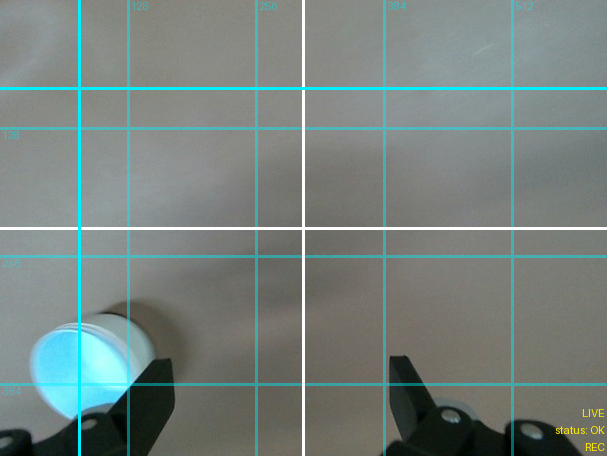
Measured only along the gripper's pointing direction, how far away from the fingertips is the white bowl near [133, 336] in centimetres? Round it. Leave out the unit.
24
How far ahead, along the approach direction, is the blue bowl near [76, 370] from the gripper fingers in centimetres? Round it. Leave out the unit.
24
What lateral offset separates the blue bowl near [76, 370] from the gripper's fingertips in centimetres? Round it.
left: 25
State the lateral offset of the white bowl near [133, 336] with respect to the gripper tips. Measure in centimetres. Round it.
left: 18
